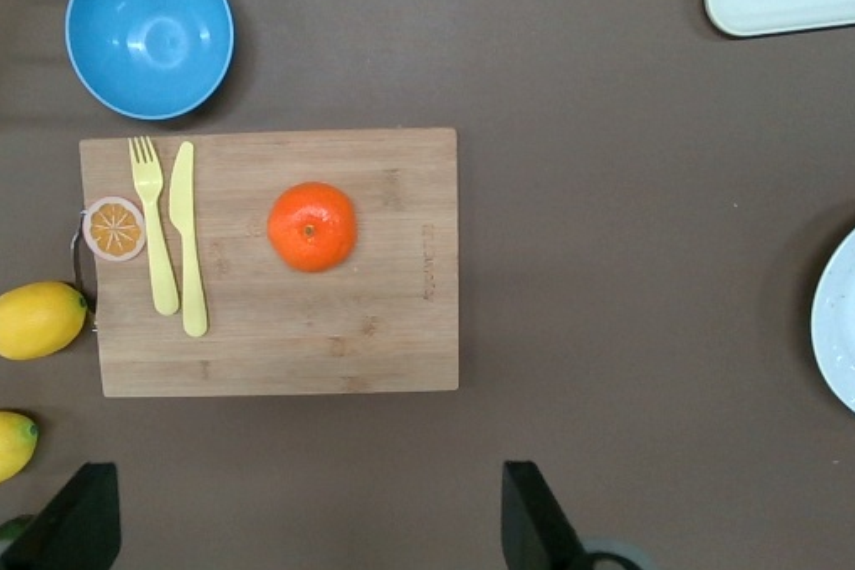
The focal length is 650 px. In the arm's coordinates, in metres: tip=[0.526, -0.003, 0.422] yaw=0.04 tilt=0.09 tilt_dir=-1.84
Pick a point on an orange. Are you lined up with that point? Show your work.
Orange: at (311, 231)
Where the gripper would land: (353, 222)
Gap right in the picture ≈ -0.033 m
Gap up in the picture ≈ -0.004 m
Picture right, in the arm's axes = (cos(yaw), sin(yaw)) = (cos(0.04), sin(0.04)) = (0.999, 0.040)
Picture up, in the arm's axes = (-sin(yaw), cos(yaw)) = (-0.040, 0.999)
Move = gap right × picture right + gap up × picture up = -0.033 × (0.999, 0.040) + (-0.004) × (-0.040, 0.999) = (-0.033, -0.005) m
New position = tip + move = (0.526, -0.003) + (-0.033, -0.005) = (0.493, -0.008) m
Length of the move = √((-0.033)² + (-0.005)²) = 0.033 m
Lined up (within 0.02 m)? 0.033 ≥ 0.02, so no
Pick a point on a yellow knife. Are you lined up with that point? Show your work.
Yellow knife: at (182, 189)
Where the gripper would land: (353, 222)
Gap right in the picture ≈ -0.150 m
Gap up in the picture ≈ 0.027 m
Picture right, in the arm's axes = (cos(yaw), sin(yaw)) = (cos(0.04), sin(0.04)) = (0.999, 0.040)
Picture up, in the arm's axes = (-sin(yaw), cos(yaw)) = (-0.040, 0.999)
Move = gap right × picture right + gap up × picture up = -0.150 × (0.999, 0.040) + 0.027 × (-0.040, 0.999) = (-0.151, 0.021) m
New position = tip + move = (0.526, -0.003) + (-0.151, 0.021) = (0.375, 0.018) m
Length of the move = √((-0.151)² + 0.021²) = 0.152 m
Lined up (within 0.02 m)? 0.152 ≥ 0.02, so no
